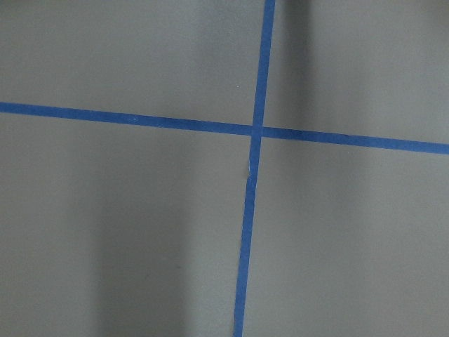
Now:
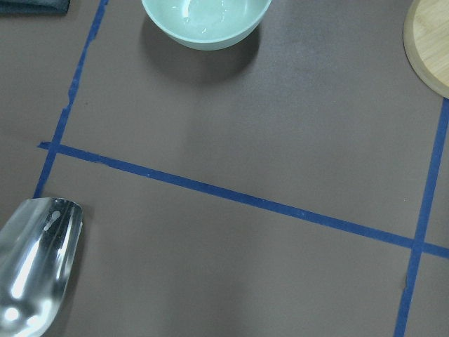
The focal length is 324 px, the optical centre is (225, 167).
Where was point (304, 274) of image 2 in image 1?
[145, 180]
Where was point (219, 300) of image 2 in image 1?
[61, 224]
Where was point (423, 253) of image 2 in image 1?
[263, 138]
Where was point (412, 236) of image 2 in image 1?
[251, 123]
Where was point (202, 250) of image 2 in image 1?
[34, 175]
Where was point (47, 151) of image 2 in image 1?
out of view
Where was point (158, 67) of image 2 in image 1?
out of view
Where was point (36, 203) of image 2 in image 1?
out of view
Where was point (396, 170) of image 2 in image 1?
[226, 57]
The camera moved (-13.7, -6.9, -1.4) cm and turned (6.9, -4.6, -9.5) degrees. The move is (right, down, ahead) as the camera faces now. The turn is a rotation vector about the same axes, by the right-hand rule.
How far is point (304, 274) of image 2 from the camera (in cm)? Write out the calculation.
In image 1: (145, 180)
Lens distortion: small
With the camera's turn undone = (145, 180) rotated by (-6.9, 4.6, 9.5) degrees = (167, 208)
Disparity in x = 167 − 304 = -137 px
Pixels from centre = 167 − 225 = -58 px
Depth = (focal length × move right − pixels from centre × move ahead) / disparity = (324 × (-13.7) − (-58) × (-1.4)) / (-137) = (-4438.8 − 81.2) / (-137) = -4520 / (-137) = 33.0 cm
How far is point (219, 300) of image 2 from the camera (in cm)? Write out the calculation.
In image 1: (61, 224)
Lens distortion: small
With the camera's turn undone = (61, 224) rotated by (-6.9, 4.6, 9.5) degrees = (79, 236)
Disparity in x = 79 − 219 = -140 px
Pixels from centre = 79 − 225 = -146 px
Depth = (focal length × move right − pixels from centre × move ahead) / disparity = (324 × (-13.7) − (-146) × (-1.4)) / (-140) = (-4438.8 − 204.4) / (-140) = -4643.2 / (-140) = 33.2 cm
